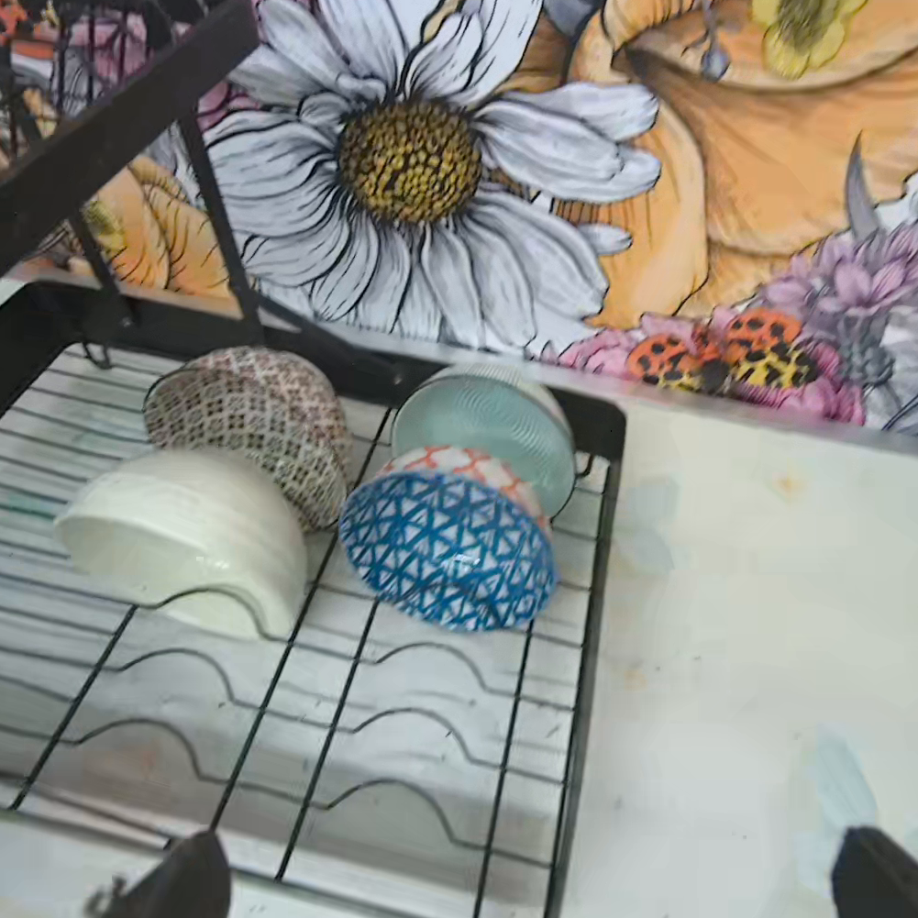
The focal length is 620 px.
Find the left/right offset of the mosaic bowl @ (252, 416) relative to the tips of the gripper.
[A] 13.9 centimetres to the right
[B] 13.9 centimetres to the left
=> [B]
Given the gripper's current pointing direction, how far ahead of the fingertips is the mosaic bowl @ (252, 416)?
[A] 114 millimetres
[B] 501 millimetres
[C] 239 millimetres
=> [C]
